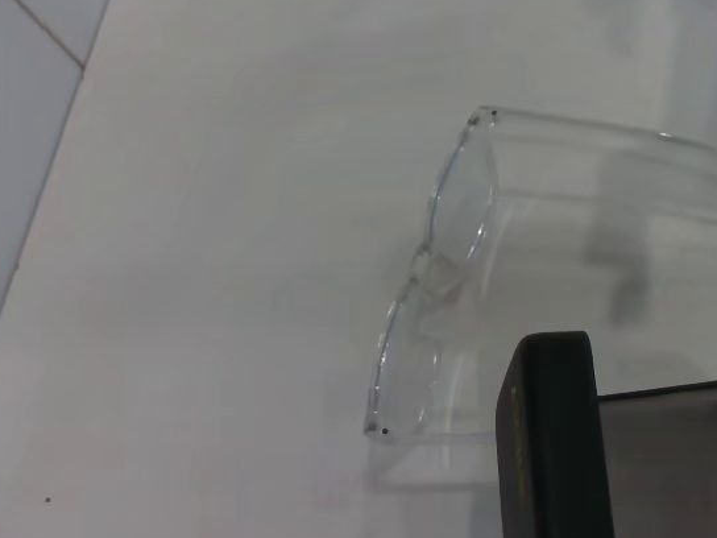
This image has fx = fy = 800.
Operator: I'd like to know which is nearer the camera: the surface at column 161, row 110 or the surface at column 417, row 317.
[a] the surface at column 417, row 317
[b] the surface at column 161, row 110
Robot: [a]
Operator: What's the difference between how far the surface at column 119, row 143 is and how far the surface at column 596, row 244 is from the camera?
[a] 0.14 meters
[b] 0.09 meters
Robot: [a]
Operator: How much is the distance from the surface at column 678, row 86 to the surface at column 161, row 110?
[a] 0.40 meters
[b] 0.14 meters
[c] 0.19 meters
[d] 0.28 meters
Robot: [d]
